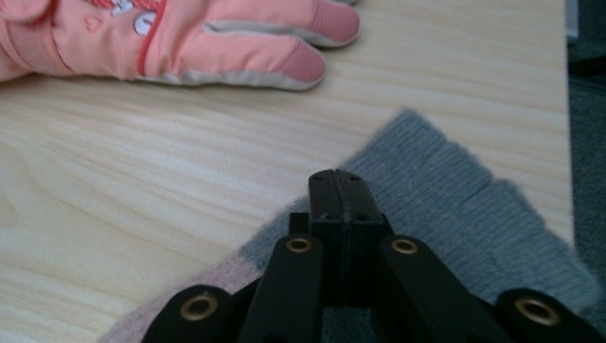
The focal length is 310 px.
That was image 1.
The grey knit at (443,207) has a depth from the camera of ten centimetres.
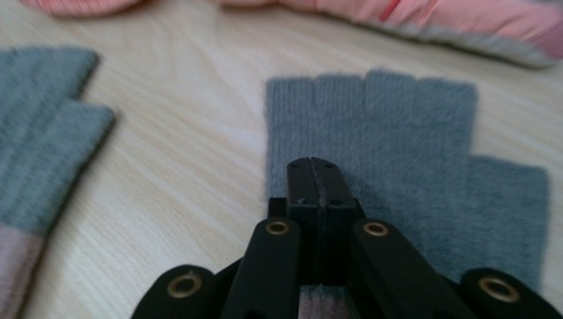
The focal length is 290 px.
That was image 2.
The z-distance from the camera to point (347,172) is eleven centimetres.
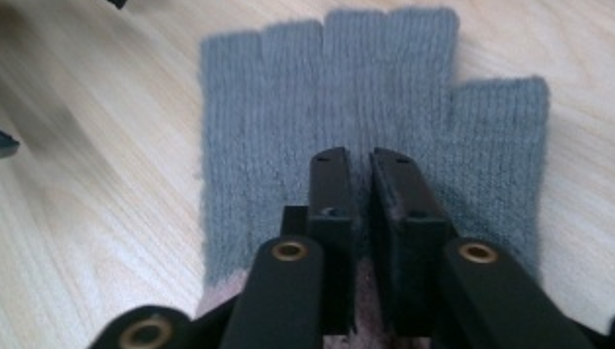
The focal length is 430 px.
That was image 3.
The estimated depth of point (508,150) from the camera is eleven centimetres.
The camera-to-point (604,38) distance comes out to fifteen centimetres.
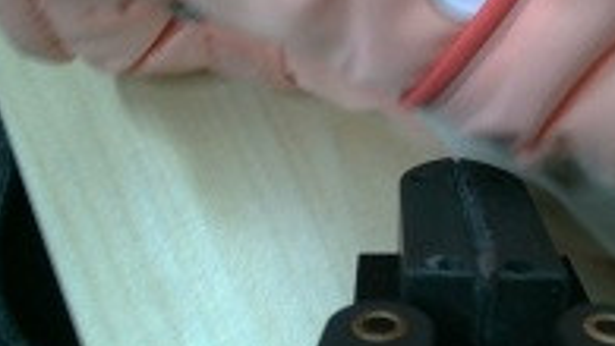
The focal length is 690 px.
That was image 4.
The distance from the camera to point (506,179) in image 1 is thirteen centimetres.
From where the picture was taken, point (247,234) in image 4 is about fourteen centimetres away.
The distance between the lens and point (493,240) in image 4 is eight centimetres.
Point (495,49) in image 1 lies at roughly sixteen centimetres from the camera.
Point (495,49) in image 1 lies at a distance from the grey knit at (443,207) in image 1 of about eleven centimetres.
